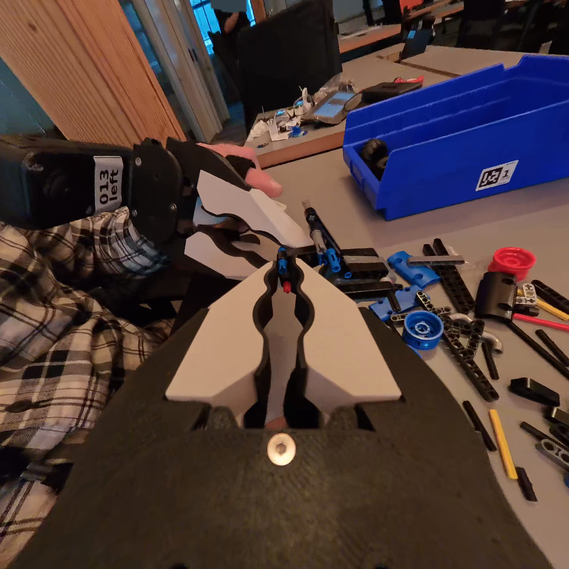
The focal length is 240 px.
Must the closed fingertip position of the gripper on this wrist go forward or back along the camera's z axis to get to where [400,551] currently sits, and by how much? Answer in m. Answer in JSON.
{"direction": "back", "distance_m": 0.115}

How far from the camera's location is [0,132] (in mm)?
1844

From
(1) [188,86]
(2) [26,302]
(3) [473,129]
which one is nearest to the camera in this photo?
(2) [26,302]

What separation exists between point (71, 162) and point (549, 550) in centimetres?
33.7

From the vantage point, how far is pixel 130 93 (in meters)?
0.46

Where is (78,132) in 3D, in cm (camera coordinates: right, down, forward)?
(-41.5, -30.7, 48.2)

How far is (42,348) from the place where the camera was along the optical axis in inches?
8.50

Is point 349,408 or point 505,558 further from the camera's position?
point 349,408

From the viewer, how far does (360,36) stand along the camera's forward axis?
4.692ft

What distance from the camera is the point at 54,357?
8.25 inches

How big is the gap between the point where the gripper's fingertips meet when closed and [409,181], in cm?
24.3

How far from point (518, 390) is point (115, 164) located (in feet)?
1.08

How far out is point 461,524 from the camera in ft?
0.13

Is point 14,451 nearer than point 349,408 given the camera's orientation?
No

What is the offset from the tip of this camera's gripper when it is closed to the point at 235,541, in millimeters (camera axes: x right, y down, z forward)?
(-8, 56, -114)

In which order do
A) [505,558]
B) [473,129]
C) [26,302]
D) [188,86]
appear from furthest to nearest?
[188,86]
[473,129]
[26,302]
[505,558]

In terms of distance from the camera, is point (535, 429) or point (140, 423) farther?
point (535, 429)

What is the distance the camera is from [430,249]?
28.3 centimetres

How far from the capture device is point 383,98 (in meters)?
0.53

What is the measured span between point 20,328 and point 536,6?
2.82 metres

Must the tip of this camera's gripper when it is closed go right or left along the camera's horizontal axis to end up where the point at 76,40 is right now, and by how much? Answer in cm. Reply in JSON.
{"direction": "left", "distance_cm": 34.0}

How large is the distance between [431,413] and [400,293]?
21.1 cm

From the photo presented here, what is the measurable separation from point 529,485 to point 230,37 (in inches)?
135.96

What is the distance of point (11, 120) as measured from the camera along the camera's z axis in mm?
2065

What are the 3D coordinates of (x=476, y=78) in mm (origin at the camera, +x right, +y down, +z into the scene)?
(311, -333, 387)

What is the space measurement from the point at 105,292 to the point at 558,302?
0.55m

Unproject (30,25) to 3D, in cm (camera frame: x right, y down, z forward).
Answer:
(-40.0, -40.9, 37.6)
